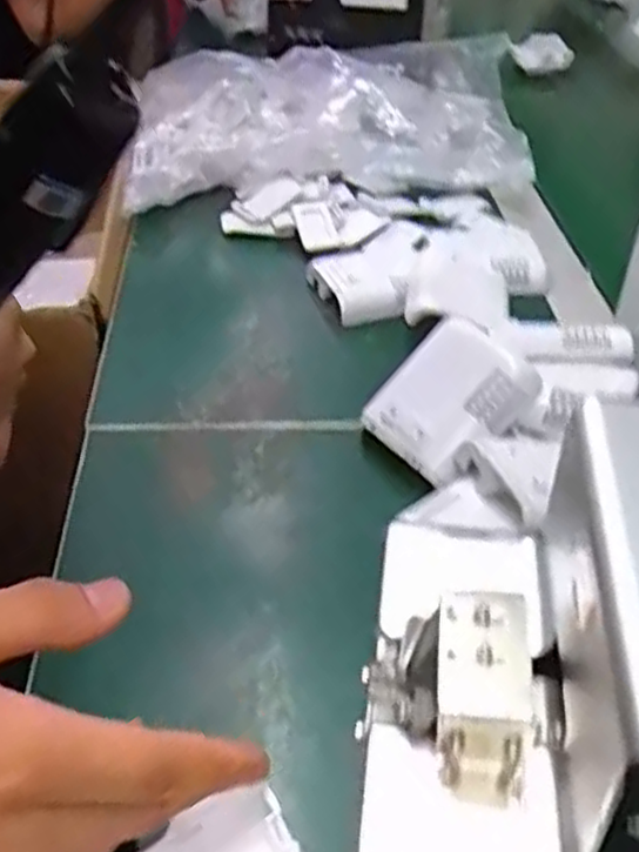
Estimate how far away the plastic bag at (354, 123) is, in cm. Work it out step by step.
Edge pixels: (128, 164), (525, 136)
Physical span ≈ 36.9 cm
Span in pixels = √((525 - 128)² + (164 - 136)²) = 398 px
Focal length ≈ 870 px
Depth = focal length · physical span / span in pixels = 870 · 36.9 / 398 = 80.7 cm
